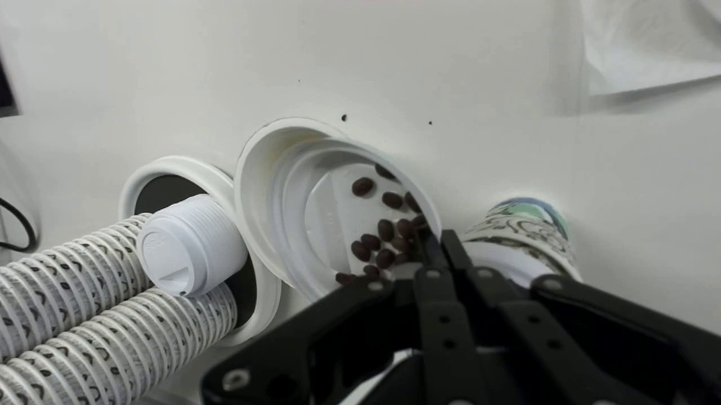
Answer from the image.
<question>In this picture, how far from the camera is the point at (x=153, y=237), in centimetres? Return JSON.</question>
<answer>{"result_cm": 38.2}</answer>
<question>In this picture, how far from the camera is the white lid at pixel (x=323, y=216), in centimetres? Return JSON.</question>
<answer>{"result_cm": 34.3}</answer>
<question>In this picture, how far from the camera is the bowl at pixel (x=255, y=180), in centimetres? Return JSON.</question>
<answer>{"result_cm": 36.4}</answer>
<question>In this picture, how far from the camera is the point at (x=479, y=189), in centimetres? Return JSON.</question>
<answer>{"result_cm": 31.9}</answer>
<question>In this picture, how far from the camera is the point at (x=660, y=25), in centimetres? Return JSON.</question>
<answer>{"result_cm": 23.5}</answer>
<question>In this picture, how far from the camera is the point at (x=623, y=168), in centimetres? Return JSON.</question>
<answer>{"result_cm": 27.0}</answer>
